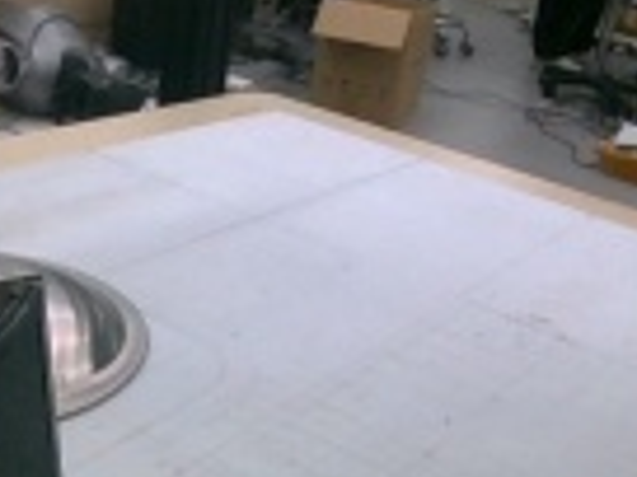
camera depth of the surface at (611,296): 53 centimeters.
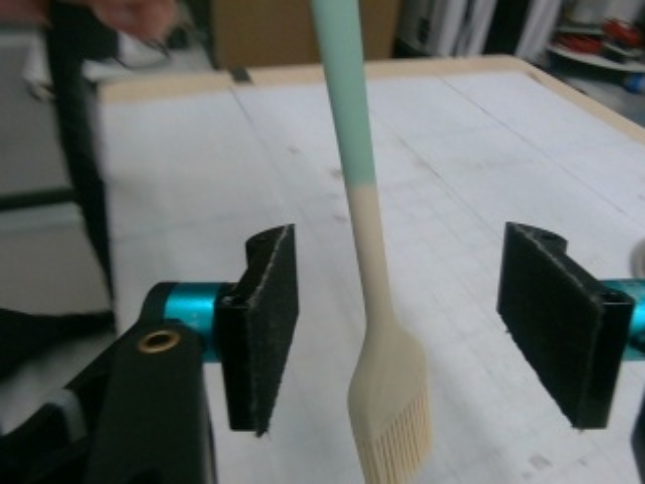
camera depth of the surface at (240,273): 27 centimeters.
